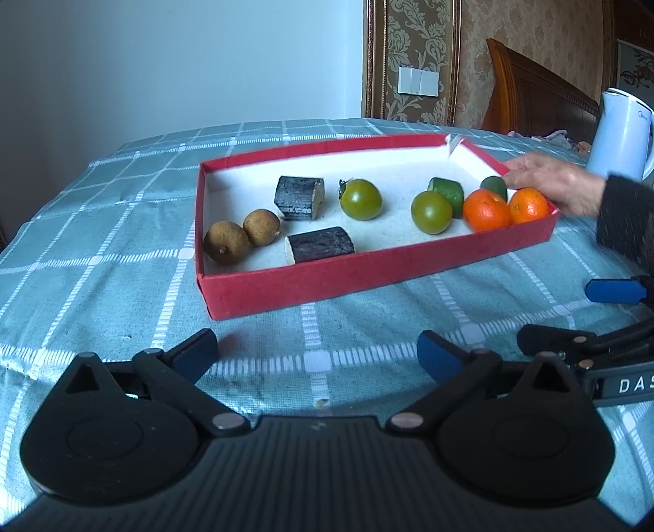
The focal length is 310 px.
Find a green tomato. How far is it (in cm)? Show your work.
Pixel: (359, 198)
Endpoints: (339, 199), (381, 199)
Apparent span = 381 - 339 = 42 px
Actual span: about 3.3 cm
Distance = focal length * actual span / apparent span = 310 * 3.3 / 42 = 24.4 cm
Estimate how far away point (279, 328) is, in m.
0.16
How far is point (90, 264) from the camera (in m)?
0.20
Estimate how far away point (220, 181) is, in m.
0.28
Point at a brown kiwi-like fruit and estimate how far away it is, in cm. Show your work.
Pixel: (260, 224)
Endpoints: (249, 214), (274, 239)
Apparent span = sqrt((274 - 249)^2 + (239 - 214)^2) = 35 px
Actual span: about 2.5 cm
Distance = focal length * actual span / apparent span = 310 * 2.5 / 35 = 22.1 cm
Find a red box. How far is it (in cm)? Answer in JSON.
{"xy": [235, 185], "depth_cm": 29.2}
